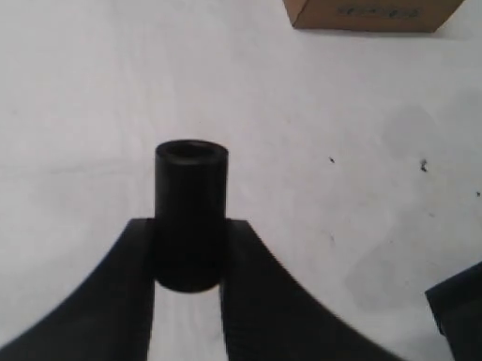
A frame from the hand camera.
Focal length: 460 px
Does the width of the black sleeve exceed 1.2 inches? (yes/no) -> no
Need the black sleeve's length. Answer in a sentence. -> Lengthwise, the black sleeve comes in at around 1.5 inches.
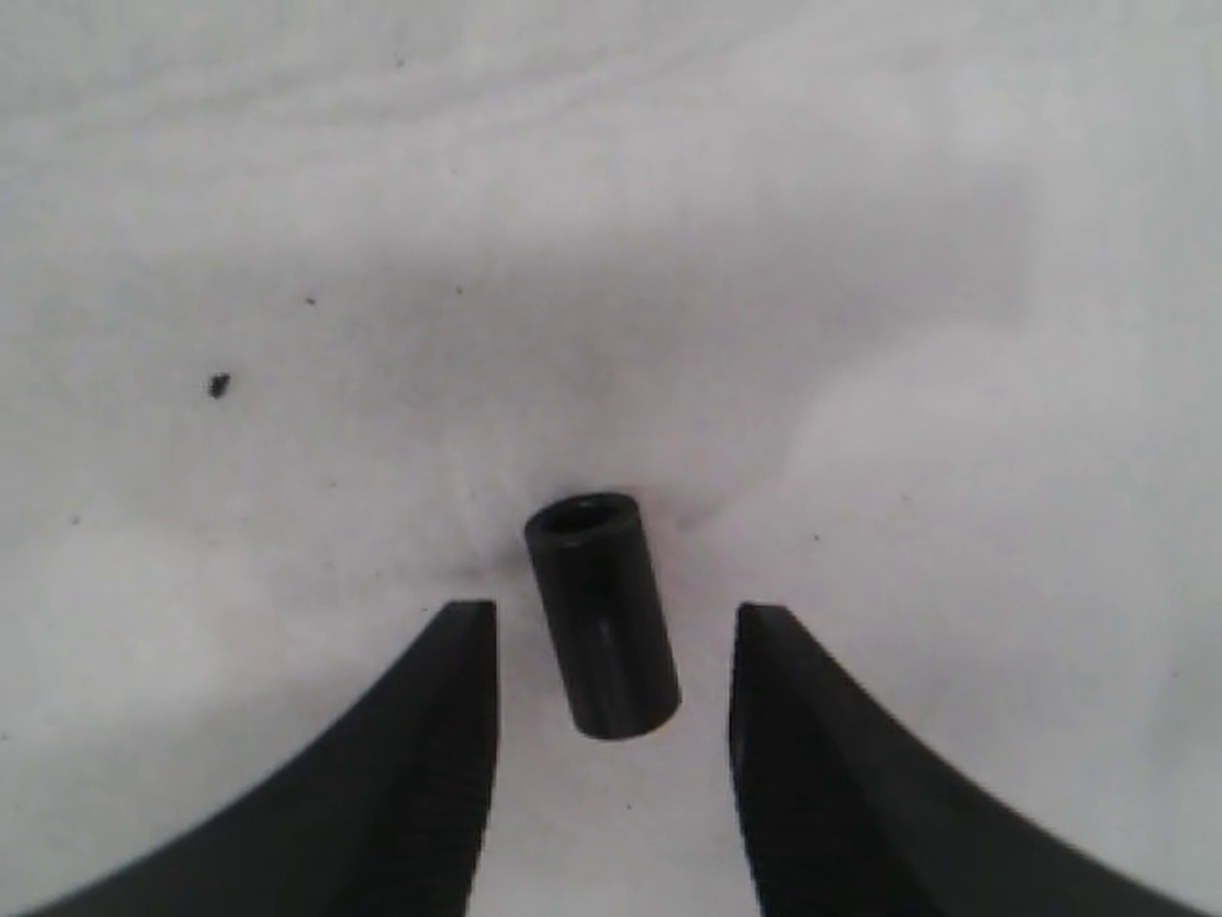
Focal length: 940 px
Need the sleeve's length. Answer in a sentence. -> Lengthwise, the sleeve comes in at around 1.5 inches.
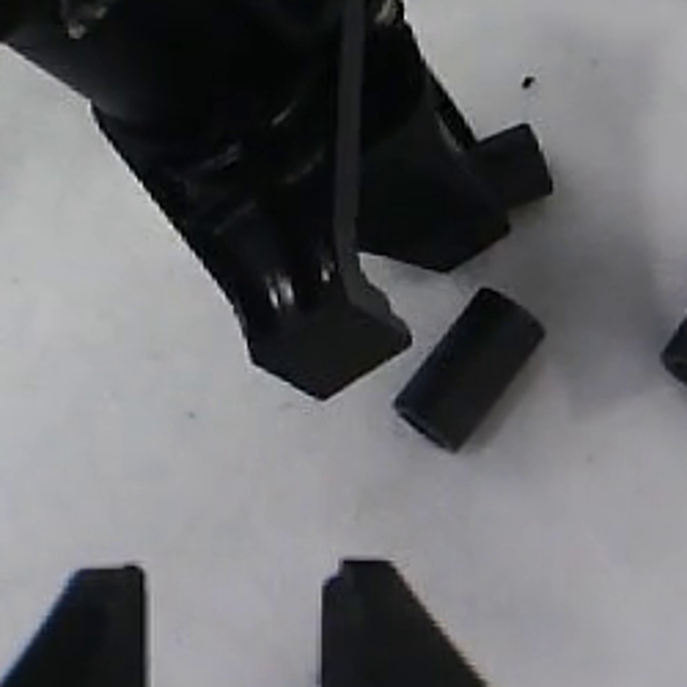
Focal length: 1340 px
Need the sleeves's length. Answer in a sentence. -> Lengthwise, the sleeves comes in at around 1.4 inches.
